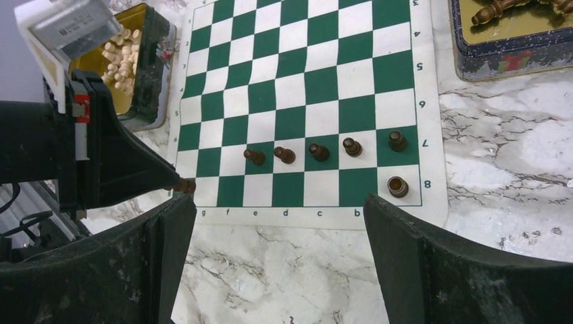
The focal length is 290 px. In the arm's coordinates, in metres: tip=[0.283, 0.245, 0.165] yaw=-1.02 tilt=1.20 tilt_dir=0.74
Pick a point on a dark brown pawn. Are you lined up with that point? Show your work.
Dark brown pawn: pixel (319, 151)
Where the gripper would land if lowered straight down: (350, 222)
Error right in the image ≈ -0.022 m
Error up in the image ≈ 0.067 m
Image right, in the arm's axes = (cos(yaw), sin(yaw)) = (cos(-1.02), sin(-1.02)) = (0.523, -0.852)
Image up, in the arm's axes = (-sin(yaw), cos(yaw)) = (0.852, 0.523)
Move = error right · image right + error up · image up = -0.022 · (0.523, -0.852) + 0.067 · (0.852, 0.523) = (0.046, 0.054) m
Goal = tip + move = (0.283, 0.245) + (0.046, 0.054) = (0.329, 0.299) m
Length of the move = √(0.046² + 0.054²) = 0.071 m
Lined up (within 0.02 m)? 0.071 ≥ 0.02, so no
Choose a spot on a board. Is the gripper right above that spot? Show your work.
Board: pixel (303, 72)
Where the gripper would land if lowered straight down: (350, 222)
Error right in the image ≈ -0.040 m
Error up in the image ≈ 0.168 m
Image right, in the arm's axes = (cos(yaw), sin(yaw)) = (cos(-1.02), sin(-1.02)) = (0.523, -0.852)
Image up, in the arm's axes = (-sin(yaw), cos(yaw)) = (0.852, 0.523)
Move = error right · image right + error up · image up = -0.040 · (0.523, -0.852) + 0.168 · (0.852, 0.523) = (0.122, 0.122) m
Goal = tip + move = (0.283, 0.245) + (0.122, 0.122) = (0.405, 0.367) m
Length of the move = √(0.122² + 0.122²) = 0.173 m
Lined up (within 0.02 m)? 0.173 ≥ 0.02, so no
